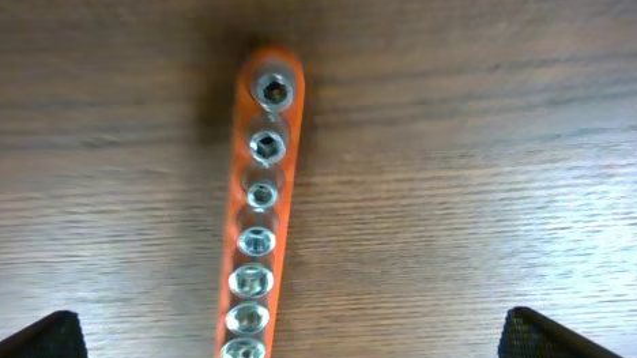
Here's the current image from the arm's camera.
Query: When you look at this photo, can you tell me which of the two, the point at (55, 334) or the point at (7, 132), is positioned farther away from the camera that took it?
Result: the point at (7, 132)
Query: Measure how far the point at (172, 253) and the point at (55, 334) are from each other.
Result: 5.1 centimetres
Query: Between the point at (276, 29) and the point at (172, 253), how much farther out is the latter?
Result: 2.4 centimetres
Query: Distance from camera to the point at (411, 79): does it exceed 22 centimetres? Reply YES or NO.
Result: NO
